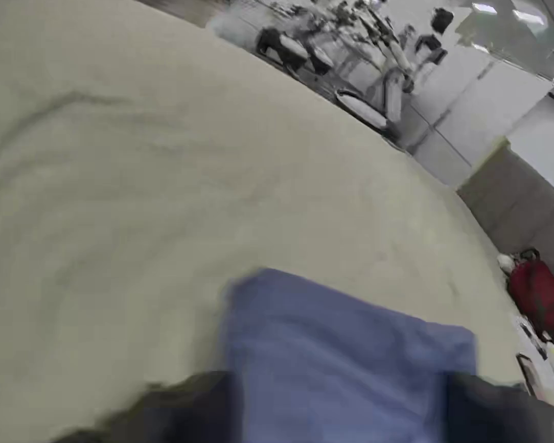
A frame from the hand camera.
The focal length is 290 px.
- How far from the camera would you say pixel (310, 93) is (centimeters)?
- ~92.9 cm
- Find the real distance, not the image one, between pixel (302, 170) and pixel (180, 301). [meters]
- ~0.295 m
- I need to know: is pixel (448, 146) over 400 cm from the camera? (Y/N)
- N
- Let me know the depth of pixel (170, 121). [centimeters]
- ~34.2 cm
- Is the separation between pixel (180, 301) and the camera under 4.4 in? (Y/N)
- N
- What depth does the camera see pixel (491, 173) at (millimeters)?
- ~1044 mm
